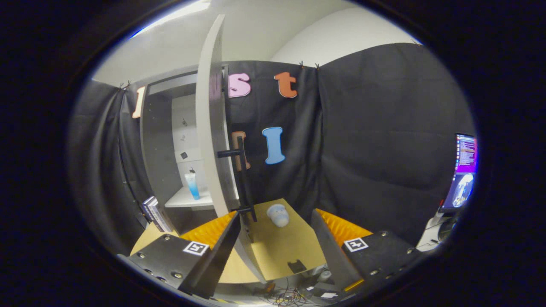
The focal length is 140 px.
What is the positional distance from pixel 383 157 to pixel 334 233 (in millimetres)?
764

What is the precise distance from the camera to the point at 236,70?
762mm

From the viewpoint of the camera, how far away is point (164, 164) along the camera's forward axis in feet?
1.648

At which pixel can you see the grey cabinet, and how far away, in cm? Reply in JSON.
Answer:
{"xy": [160, 145], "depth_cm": 47.9}

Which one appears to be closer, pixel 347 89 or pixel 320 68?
pixel 347 89

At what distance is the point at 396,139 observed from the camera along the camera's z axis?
52.7 centimetres

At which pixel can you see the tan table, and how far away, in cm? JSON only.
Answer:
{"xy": [294, 247], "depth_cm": 50.3}

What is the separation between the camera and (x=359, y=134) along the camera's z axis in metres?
0.756

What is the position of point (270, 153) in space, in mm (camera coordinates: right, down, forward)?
(-43, -45, 943)

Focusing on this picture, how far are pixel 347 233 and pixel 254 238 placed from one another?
66.2cm

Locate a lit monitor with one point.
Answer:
[464, 172]

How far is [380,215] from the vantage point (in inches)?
23.92

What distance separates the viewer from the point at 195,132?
681mm

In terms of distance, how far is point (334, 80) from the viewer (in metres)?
0.836

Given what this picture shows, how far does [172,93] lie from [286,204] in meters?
1.072

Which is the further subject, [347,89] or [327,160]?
[327,160]

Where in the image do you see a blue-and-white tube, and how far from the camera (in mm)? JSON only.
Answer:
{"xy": [193, 186], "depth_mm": 502}

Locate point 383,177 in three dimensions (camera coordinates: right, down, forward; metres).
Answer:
(0.606, 0.118, 0.620)

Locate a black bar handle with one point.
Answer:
(243, 179)

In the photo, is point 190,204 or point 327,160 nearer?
point 190,204

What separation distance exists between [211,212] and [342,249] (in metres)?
0.797

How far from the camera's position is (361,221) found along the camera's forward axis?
2.433 ft
